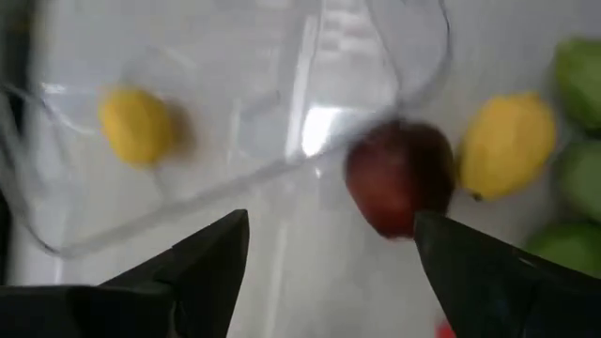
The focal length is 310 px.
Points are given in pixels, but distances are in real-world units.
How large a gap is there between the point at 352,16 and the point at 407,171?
14.0 centimetres

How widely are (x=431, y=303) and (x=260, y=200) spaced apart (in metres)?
0.160

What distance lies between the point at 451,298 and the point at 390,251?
0.162 m

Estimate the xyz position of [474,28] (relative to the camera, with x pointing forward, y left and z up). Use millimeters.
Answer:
(219, -124, 104)

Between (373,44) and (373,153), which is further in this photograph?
(373,44)

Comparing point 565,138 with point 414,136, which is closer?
point 414,136

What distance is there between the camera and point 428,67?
0.227 meters

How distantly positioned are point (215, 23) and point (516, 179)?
0.258 meters

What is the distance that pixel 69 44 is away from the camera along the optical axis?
11.68 inches

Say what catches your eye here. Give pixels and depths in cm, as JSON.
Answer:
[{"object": "dark red fruit", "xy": [399, 178], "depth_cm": 17.1}, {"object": "lemon", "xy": [508, 141], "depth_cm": 17.7}]

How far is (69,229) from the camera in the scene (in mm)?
310

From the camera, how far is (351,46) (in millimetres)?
239

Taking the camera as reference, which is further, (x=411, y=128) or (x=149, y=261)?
(x=411, y=128)

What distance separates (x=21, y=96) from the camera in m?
0.311

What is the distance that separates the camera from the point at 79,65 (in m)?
0.296

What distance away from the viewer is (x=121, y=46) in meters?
0.284

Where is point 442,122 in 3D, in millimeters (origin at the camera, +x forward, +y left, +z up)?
(228, -104, 37)

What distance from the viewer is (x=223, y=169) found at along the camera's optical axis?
0.881ft
